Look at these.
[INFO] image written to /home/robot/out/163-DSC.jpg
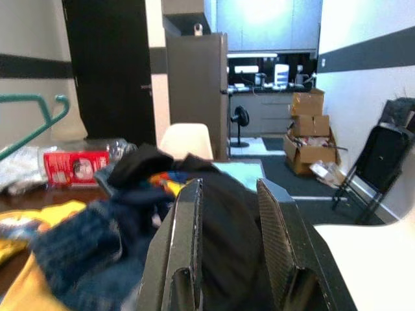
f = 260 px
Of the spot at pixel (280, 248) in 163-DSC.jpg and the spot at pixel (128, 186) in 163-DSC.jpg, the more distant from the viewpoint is the spot at pixel (128, 186) in 163-DSC.jpg.
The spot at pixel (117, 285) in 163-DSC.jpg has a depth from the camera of 27.8 cm.
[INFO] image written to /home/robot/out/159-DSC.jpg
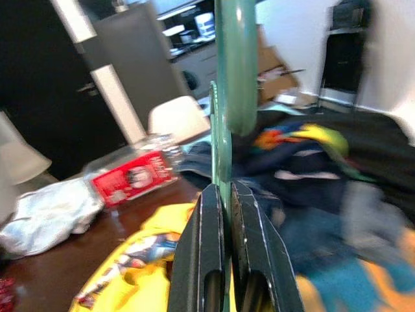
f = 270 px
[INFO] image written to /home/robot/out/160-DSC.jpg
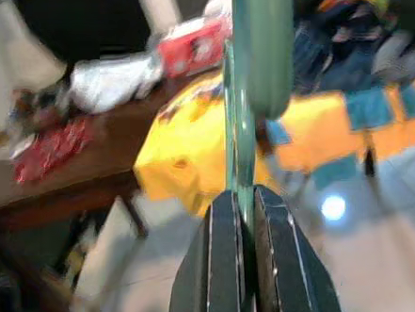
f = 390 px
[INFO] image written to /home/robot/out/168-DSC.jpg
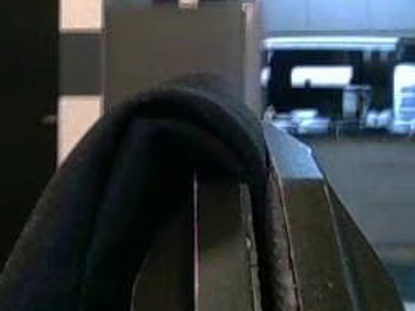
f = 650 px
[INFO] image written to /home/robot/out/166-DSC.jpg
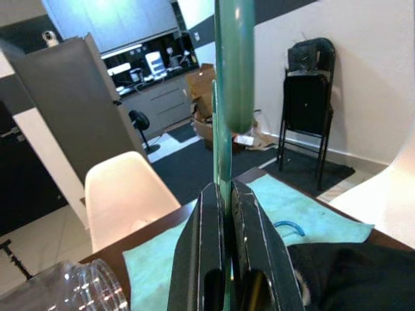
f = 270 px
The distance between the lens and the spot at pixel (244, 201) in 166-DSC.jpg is 8.3 cm.
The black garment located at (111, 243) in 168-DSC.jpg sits 8.5 cm from the camera.
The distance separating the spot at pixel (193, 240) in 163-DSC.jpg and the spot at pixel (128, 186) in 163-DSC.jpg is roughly 32.8 cm.
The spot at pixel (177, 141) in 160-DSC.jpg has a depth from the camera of 67.9 cm.
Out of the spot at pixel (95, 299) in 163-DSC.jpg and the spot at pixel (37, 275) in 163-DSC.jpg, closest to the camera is the spot at pixel (95, 299) in 163-DSC.jpg.
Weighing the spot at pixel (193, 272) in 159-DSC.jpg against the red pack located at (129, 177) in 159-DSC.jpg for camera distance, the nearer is the spot at pixel (193, 272) in 159-DSC.jpg.
